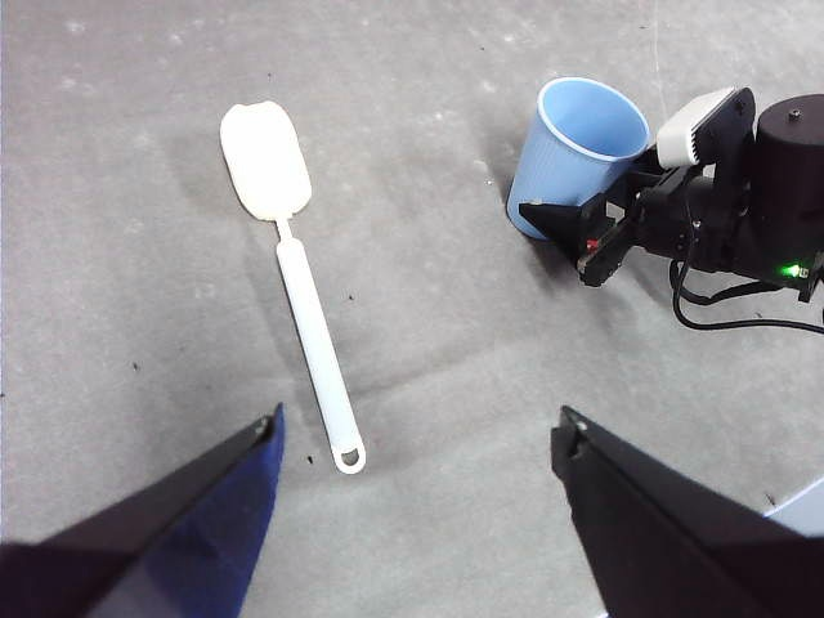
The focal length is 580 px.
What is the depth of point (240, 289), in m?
0.410
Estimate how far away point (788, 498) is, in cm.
41.2
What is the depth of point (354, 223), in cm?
46.3
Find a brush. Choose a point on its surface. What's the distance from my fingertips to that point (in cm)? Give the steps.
Where the fingertips would meet: pixel (426, 450), depth ~ 12.3 cm
Brush: pixel (303, 303), depth ~ 38.9 cm
Ahead = object depth - fingertip depth = 38.9 - 12.3 = 26.6 cm
Right of the fingertips ~ -8.0 cm
Down from the fingertips ~ -3.4 cm
Straight-line distance = sqrt(ahead**2 + right**2 + down**2) = sqrt(26.6**2 + (-8.0)**2 + (-3.4)**2) = 28.0 cm
